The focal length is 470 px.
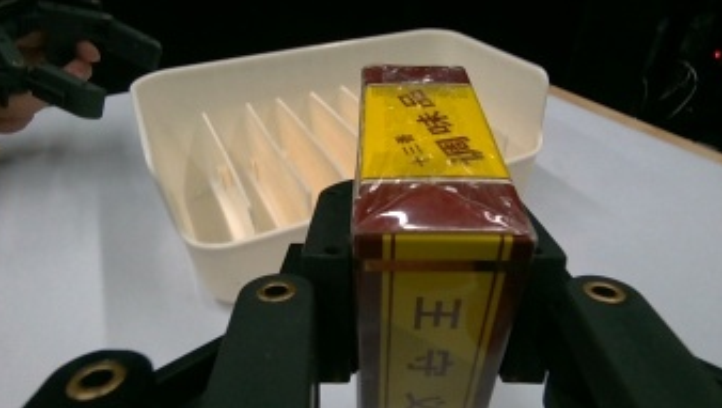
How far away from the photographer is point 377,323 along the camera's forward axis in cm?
7.6

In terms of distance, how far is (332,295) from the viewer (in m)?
0.081

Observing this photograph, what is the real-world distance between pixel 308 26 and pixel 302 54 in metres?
0.851

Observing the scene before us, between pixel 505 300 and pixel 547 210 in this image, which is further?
pixel 547 210

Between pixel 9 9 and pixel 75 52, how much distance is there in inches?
2.20

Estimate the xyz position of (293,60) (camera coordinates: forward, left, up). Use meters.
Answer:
(0.325, 0.047, 0.100)

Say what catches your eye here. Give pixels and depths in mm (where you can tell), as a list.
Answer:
- tray [274, 161]
- box [434, 257]: 68 mm

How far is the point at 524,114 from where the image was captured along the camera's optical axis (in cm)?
30.0

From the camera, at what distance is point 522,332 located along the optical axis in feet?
0.270

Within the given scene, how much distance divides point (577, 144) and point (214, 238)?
30.3 centimetres

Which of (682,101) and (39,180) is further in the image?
(682,101)

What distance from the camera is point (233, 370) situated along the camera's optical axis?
5.6 centimetres

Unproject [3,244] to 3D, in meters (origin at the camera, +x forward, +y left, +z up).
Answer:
(0.308, 0.235, -0.027)

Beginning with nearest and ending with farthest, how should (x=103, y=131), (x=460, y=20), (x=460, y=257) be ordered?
(x=460, y=257)
(x=103, y=131)
(x=460, y=20)

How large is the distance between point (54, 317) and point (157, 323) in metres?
0.058

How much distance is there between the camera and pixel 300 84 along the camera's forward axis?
33.4 centimetres

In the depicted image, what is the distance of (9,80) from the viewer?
28.1cm

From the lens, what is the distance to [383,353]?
80 millimetres
